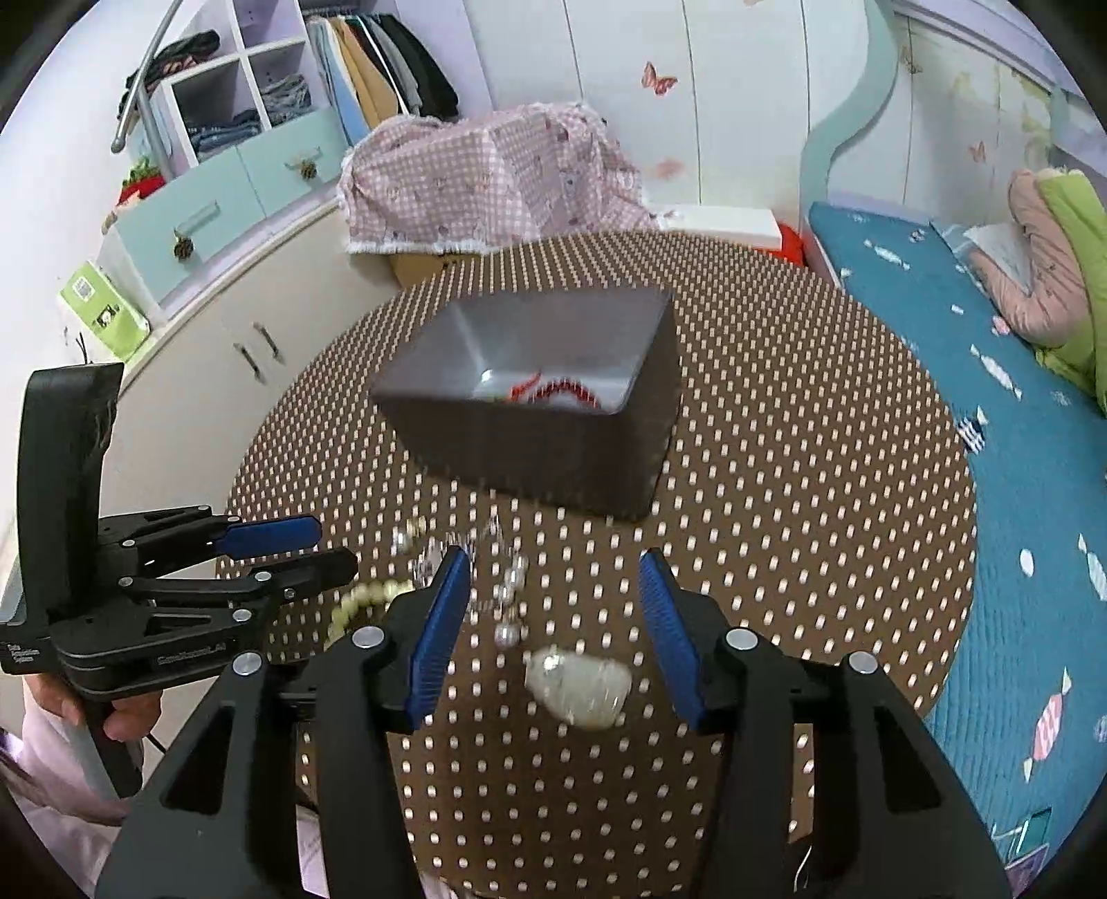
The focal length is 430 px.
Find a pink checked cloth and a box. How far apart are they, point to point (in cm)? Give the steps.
Pink checked cloth: at (528, 173), depth ≈ 88.9 cm
Box: at (559, 451), depth ≈ 18.1 cm
Difference across the image ≈ 68.4 cm
Depth difference = 88.9 − 18.1 = 70.8 cm
Total distance = √(difference across the image² + depth difference²) = √(68.4² + 70.8²) = 98.4 cm
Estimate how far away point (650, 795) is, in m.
0.123
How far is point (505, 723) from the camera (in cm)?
15.4
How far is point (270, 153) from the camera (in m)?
0.723
